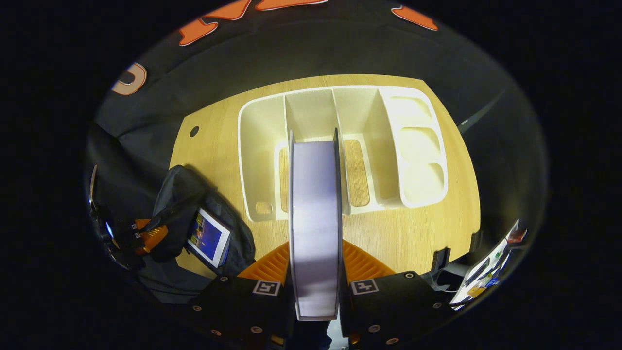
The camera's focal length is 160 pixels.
Along the camera's viewing axis, the point at (248, 175) is 0.266 metres out.
The straight-line distance between the point at (248, 175) and the point at (312, 61) is 0.421 metres.
The depth of the point at (264, 264) is 0.095 metres.
The point at (330, 215) and the point at (387, 132) differ in depth, and the closer of them is the point at (330, 215).
